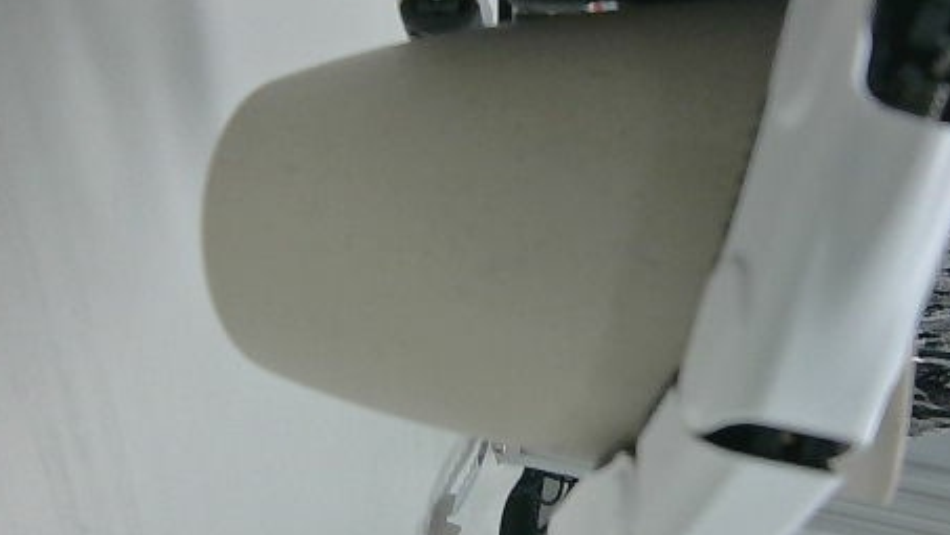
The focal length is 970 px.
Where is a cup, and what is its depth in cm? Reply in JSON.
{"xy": [485, 231], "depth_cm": 12.1}
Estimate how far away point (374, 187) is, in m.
0.131
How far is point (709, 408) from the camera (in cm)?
9.4
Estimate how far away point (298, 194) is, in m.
0.139
